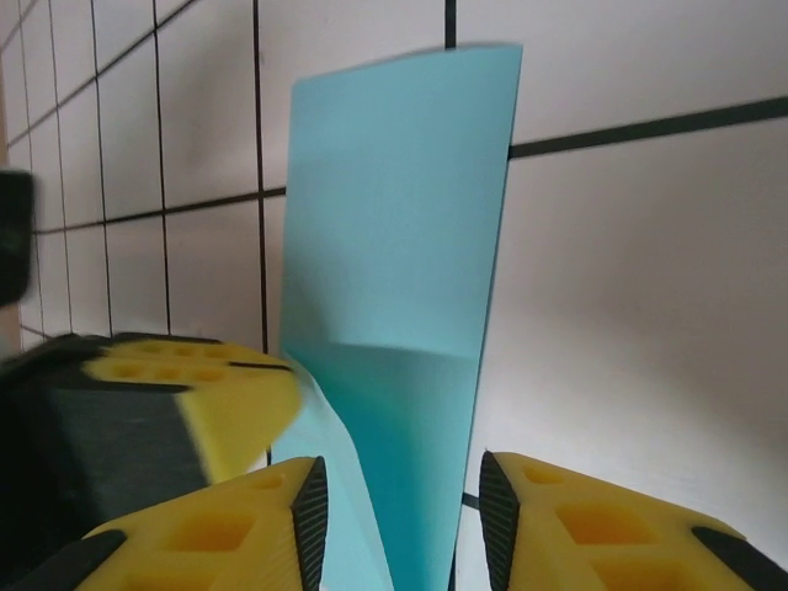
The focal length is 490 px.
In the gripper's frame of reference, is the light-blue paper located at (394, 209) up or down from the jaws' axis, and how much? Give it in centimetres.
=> Up 2.8 cm.
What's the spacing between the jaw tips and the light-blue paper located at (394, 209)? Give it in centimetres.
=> 9.0 cm.
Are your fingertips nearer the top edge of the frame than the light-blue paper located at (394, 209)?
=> No.
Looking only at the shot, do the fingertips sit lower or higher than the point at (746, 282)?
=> Lower.
